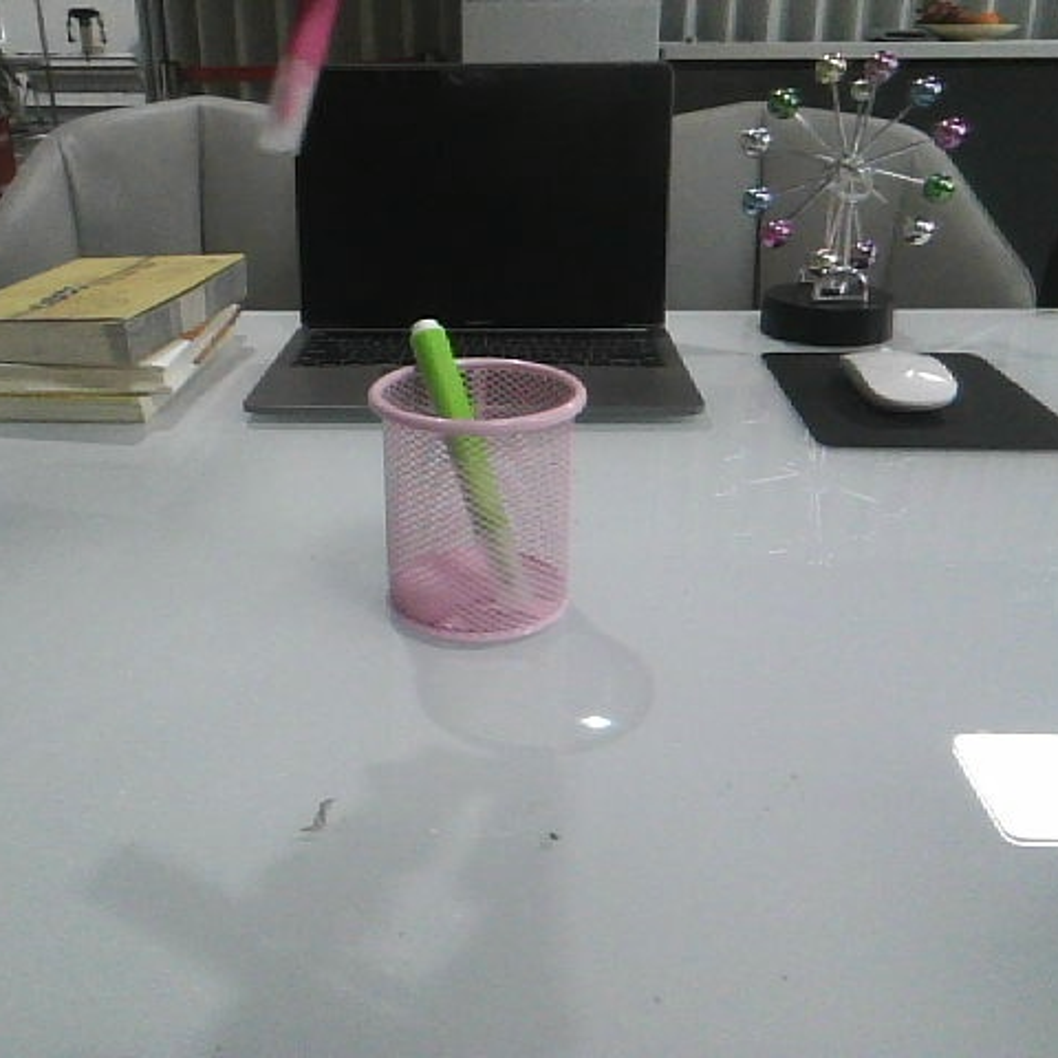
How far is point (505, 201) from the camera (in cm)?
87.1
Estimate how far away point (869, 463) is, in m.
0.644
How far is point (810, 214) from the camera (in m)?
1.122
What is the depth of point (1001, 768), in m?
0.378
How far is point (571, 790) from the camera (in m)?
0.370
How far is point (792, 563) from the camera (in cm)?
52.1
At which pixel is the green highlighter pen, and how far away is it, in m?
(444, 371), 0.468 m
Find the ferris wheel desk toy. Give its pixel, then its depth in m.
(814, 214), 1.120 m
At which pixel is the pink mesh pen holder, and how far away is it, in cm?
(479, 452), 41.9 cm
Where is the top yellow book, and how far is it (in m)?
(73, 318), 0.705 m
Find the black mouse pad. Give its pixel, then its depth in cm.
(836, 400), 73.8 cm
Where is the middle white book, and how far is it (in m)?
(164, 369), 0.717 m
